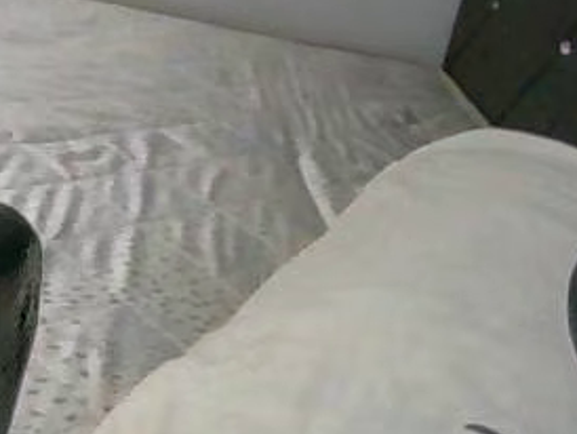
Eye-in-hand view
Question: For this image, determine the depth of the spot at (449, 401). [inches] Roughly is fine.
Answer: Approx. 15 in

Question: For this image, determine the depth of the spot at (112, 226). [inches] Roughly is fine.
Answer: Approx. 29 in

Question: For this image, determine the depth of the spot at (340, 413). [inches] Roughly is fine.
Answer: Approx. 15 in

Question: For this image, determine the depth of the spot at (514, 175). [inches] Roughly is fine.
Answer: Approx. 25 in

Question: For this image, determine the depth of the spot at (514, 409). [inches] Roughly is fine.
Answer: Approx. 15 in

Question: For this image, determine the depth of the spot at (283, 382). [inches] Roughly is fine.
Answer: Approx. 16 in

